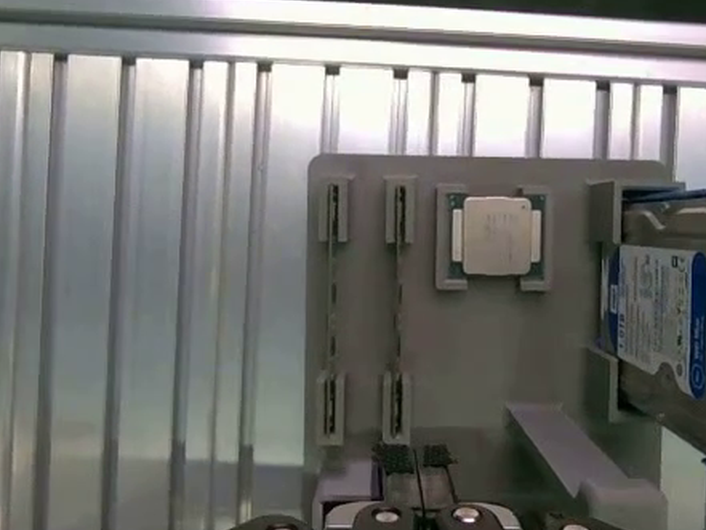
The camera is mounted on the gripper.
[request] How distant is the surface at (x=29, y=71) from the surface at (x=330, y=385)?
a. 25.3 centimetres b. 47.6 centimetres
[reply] a. 25.3 centimetres
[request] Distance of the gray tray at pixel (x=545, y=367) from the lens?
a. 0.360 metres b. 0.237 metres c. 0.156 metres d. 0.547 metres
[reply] a. 0.360 metres
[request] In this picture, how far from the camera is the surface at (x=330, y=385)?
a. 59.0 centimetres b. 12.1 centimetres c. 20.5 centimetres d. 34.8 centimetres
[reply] d. 34.8 centimetres
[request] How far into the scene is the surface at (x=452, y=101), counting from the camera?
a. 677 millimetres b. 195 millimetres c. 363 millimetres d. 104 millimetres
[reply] c. 363 millimetres
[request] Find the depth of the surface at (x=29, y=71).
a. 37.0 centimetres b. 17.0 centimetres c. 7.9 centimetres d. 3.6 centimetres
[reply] a. 37.0 centimetres
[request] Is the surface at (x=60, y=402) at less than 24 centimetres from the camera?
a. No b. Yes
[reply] a. No
